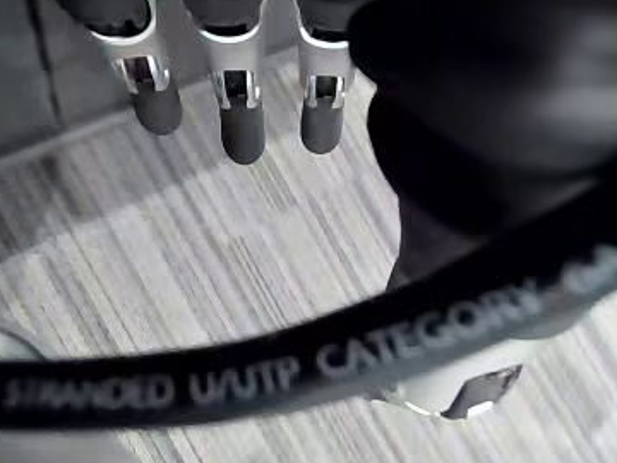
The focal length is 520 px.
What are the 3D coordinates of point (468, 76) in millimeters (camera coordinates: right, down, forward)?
(19, -19, 63)

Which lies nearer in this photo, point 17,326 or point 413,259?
point 413,259

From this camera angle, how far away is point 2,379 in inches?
2.76

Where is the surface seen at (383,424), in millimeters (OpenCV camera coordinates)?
(90, 234, 630)

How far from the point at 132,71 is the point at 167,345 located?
0.470 m

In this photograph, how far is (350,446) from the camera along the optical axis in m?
0.616

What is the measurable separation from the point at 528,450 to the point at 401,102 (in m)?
0.717

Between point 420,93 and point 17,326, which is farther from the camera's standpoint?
point 17,326

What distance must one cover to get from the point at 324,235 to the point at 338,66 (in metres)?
0.496

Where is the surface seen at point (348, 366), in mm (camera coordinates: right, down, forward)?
(5, 17, 66)

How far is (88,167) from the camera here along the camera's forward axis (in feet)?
1.916

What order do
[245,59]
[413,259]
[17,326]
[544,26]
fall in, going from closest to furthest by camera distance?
[544,26] → [413,259] → [245,59] → [17,326]

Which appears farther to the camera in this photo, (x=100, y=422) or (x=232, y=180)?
(x=232, y=180)

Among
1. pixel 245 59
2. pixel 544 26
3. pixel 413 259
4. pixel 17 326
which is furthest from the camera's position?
pixel 17 326

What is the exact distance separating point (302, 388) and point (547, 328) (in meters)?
0.033

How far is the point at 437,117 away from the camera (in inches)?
2.75

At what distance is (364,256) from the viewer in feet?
2.128

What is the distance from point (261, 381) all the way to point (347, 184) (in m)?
0.599

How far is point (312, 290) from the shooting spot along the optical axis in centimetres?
62.7

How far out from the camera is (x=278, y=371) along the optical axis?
67 millimetres

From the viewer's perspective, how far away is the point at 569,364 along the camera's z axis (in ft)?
2.294

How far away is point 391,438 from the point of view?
2.069 ft
